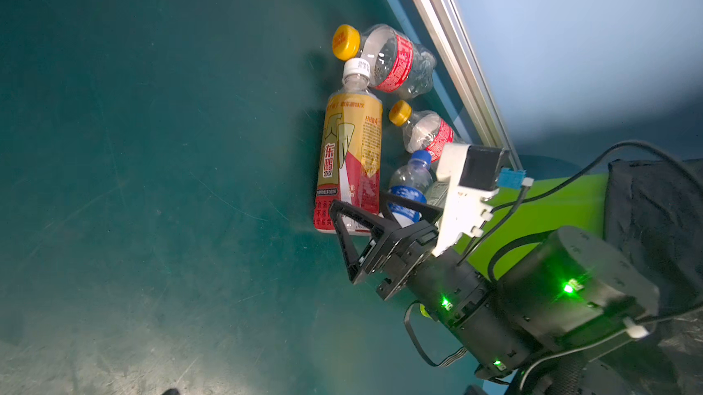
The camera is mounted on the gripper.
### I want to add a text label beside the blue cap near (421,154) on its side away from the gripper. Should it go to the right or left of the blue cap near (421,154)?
right

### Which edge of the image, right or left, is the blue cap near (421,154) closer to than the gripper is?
right

